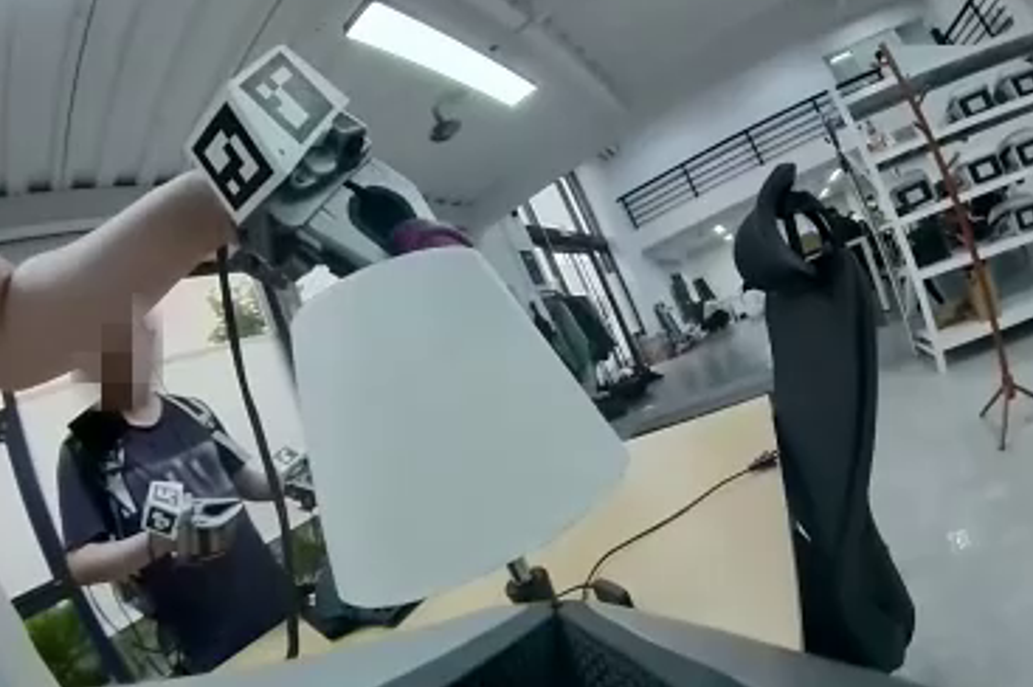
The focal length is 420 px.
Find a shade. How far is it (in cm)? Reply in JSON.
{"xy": [423, 426], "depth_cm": 19.3}
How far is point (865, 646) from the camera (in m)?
0.448
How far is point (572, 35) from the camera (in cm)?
218.3
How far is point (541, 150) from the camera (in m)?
3.525
